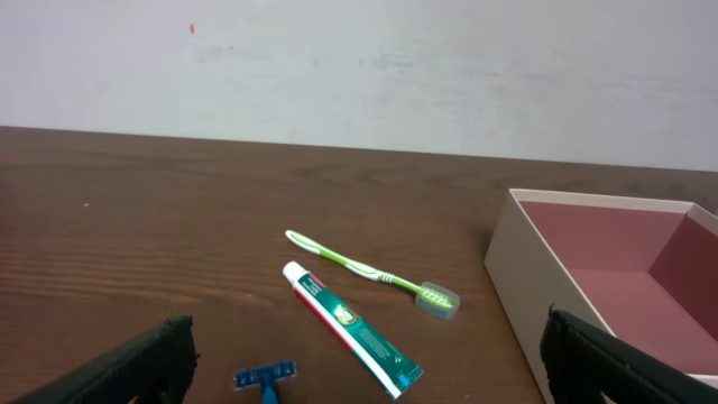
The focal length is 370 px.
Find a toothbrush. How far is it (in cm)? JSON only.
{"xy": [432, 296], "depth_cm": 31.9}
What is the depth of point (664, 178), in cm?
62.9
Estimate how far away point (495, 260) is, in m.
0.353
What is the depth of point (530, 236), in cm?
29.0
